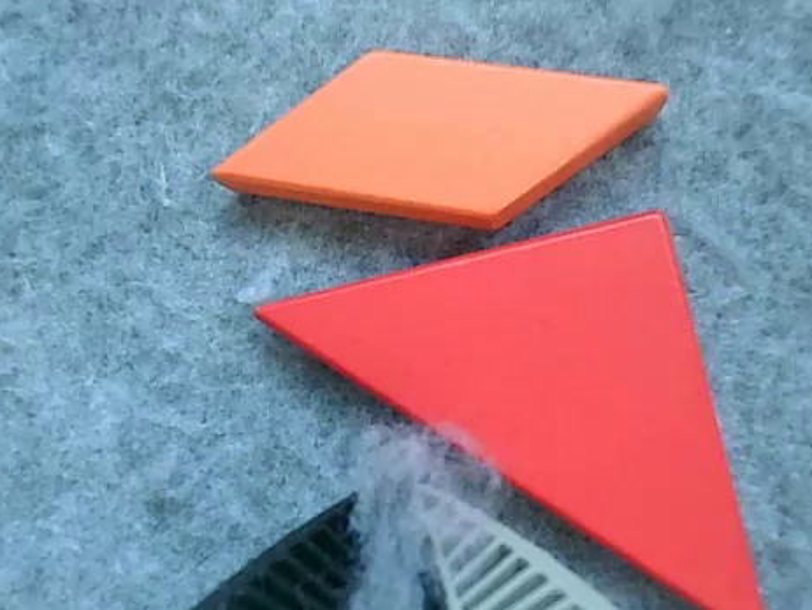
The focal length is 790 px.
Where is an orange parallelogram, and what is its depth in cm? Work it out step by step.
Pixel: (436, 139)
Opposite edges: (430, 220), (449, 58)
Apparent size = √((449 − 430)² + (220 − 58)²) = 163 px
Physical size ≈ 2.6 cm
Depth = focal length × physical size ÷ apparent size = 790 × 2.6 ÷ 163 = 12.6 cm
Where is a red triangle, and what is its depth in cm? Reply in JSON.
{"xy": [549, 366], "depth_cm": 12.1}
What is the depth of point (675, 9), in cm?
13.1
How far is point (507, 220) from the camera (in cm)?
12.6
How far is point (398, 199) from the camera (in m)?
0.126
